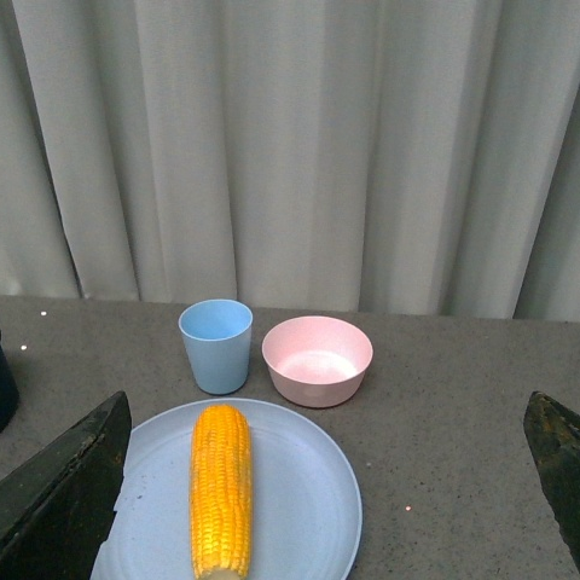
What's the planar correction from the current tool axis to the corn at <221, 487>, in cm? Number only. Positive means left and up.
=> 5.2, -24.3
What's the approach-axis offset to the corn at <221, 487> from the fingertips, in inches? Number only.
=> 6.7
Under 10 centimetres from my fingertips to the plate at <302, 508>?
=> no
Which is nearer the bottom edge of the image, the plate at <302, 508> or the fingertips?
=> the plate at <302, 508>
